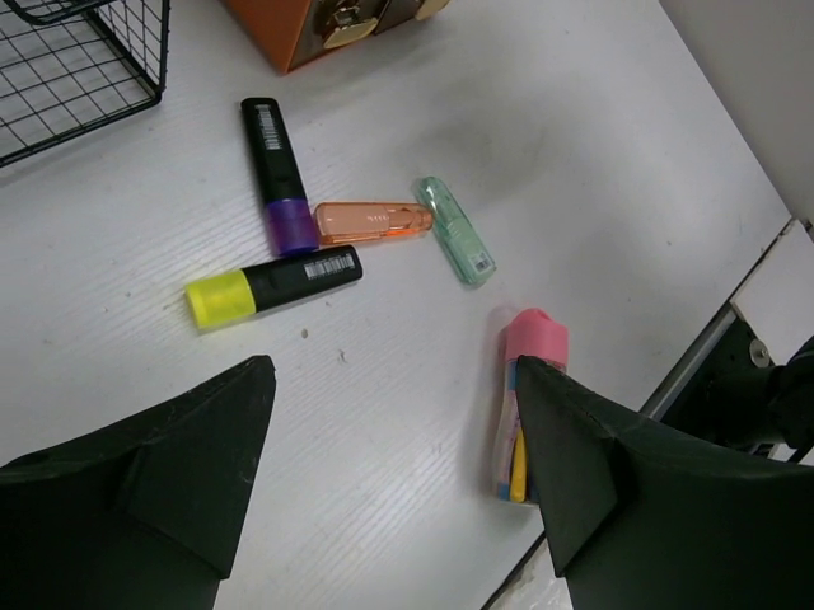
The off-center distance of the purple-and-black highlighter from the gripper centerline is 80 millimetres left.
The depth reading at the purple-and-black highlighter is 307 millimetres.
